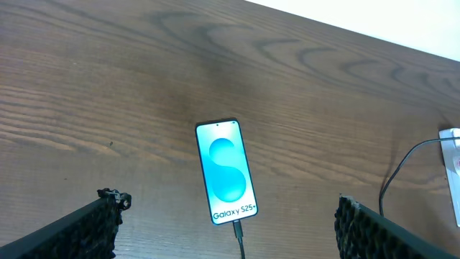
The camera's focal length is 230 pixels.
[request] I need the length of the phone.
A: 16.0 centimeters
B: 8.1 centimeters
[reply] A: 16.0 centimeters
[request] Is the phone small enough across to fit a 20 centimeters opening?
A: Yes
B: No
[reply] A: Yes
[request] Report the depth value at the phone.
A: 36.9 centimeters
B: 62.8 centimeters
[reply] A: 36.9 centimeters
